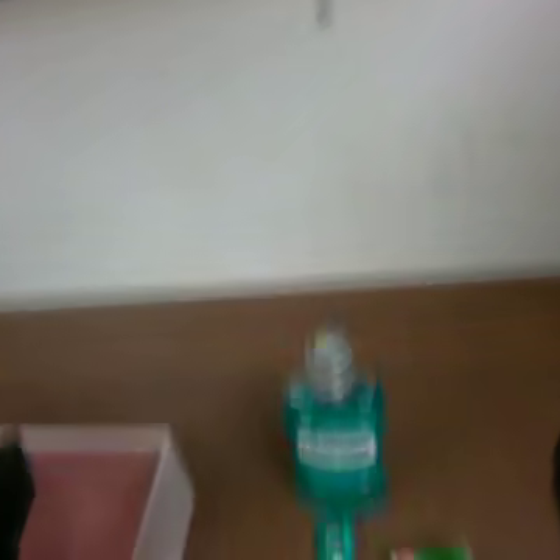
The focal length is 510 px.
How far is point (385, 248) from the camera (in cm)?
65.4
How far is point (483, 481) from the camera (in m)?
0.43
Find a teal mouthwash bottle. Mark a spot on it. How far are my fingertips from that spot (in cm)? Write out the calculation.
Where the fingertips would meet: at (271, 463), depth: about 9.5 cm
Teal mouthwash bottle: at (333, 409), depth: about 35.4 cm
Forward = object depth - fingertip depth = 35.4 - 9.5 = 25.9 cm
Right of the fingertips: about 4.3 cm
Down from the fingertips: about 5.7 cm
Straight-line distance = sqrt(forward^2 + right^2 + down^2) = sqrt(25.9^2 + 4.3^2 + 5.7^2) = 26.9 cm
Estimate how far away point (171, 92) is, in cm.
54.9
